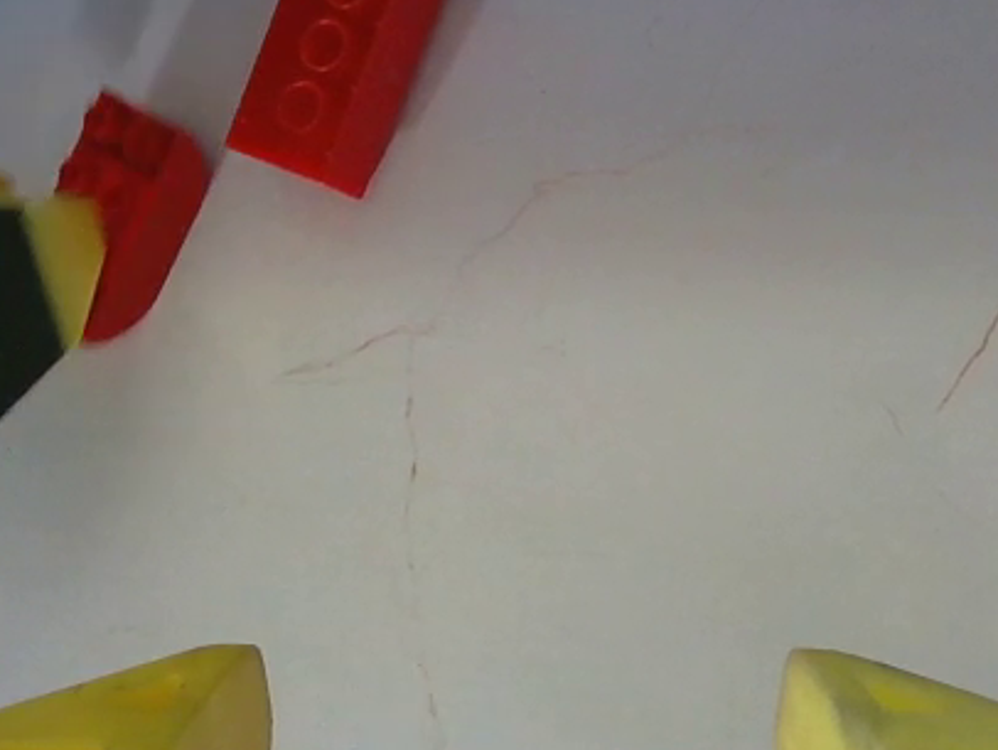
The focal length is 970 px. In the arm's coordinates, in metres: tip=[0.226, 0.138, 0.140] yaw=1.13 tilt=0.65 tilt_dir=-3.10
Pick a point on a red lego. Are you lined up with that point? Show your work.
Red lego: at (360, 3)
Going straight down, the gripper lands at: (713, 554)
Error right in the image ≈ -0.078 m
Error up in the image ≈ 0.129 m
Image right, in the arm's axes = (cos(yaw), sin(yaw)) = (cos(1.13), sin(1.13)) = (0.427, 0.904)
Image up, in the arm's axes = (-sin(yaw), cos(yaw)) = (-0.904, 0.427)
Move = error right × image right + error up × image up = -0.078 × (0.427, 0.904) + 0.129 × (-0.904, 0.427) = (-0.150, -0.015) m
Target = tip + move = (0.226, 0.138) + (-0.150, -0.015) = (0.076, 0.123) m
Length of the move = √((-0.150)² + (-0.015)²) = 0.151 m
Lined up (within 0.02 m)? 0.151 ≥ 0.02, so no
